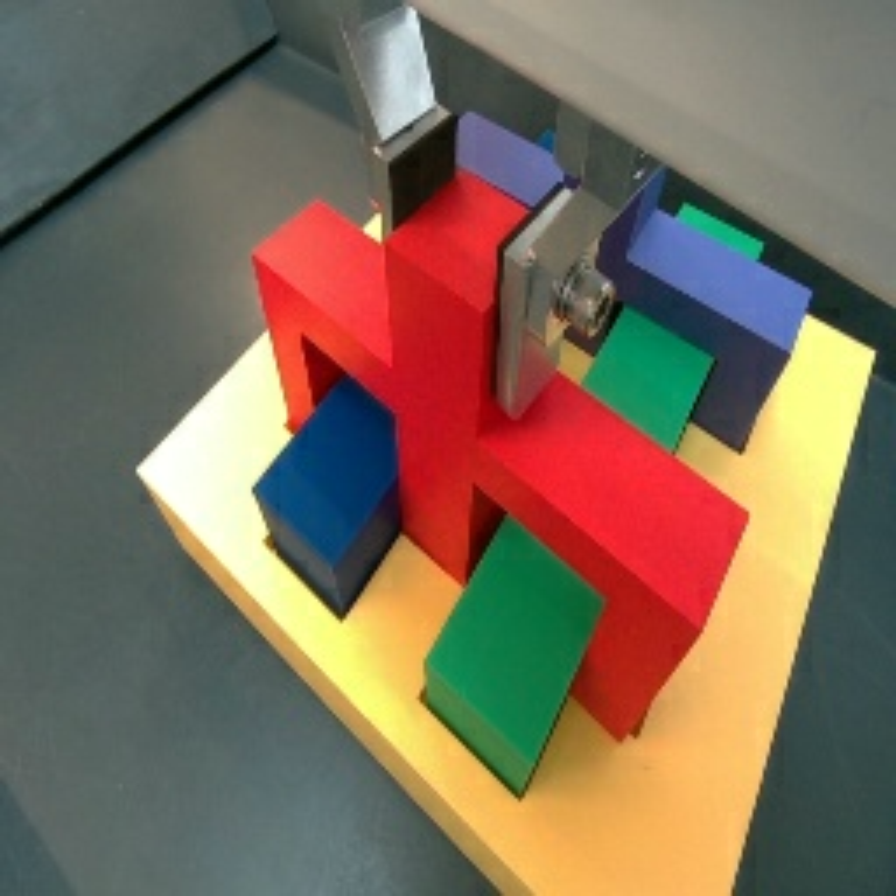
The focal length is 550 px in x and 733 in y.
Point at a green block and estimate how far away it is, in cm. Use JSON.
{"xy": [502, 666], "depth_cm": 15.2}
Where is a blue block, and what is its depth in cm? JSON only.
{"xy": [327, 502], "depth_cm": 17.7}
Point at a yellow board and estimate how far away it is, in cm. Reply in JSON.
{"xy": [666, 810], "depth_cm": 16.4}
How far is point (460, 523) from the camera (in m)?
0.169
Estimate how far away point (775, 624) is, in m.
0.190
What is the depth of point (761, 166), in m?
0.059
